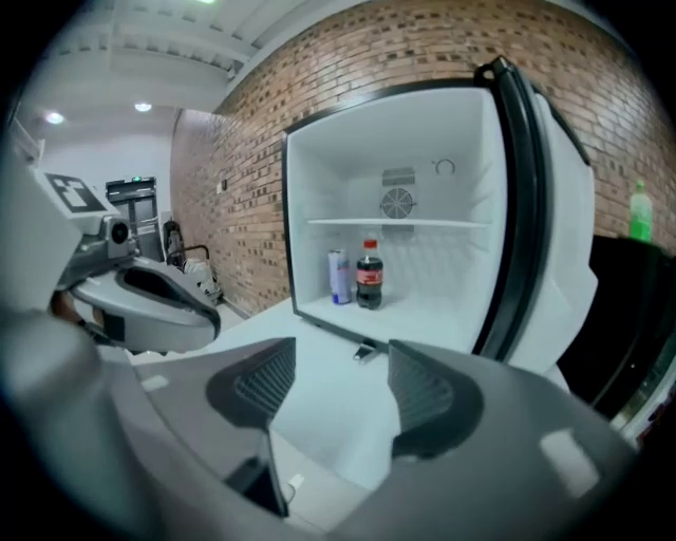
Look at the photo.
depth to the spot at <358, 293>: 37 centimeters.
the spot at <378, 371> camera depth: 26 centimeters.
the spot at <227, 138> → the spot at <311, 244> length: 167 centimeters.
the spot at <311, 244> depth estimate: 39 centimeters.
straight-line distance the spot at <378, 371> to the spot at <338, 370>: 8 centimeters.
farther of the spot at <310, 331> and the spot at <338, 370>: The spot at <310, 331>.
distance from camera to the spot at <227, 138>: 108 centimeters.
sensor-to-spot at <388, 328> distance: 31 centimeters.
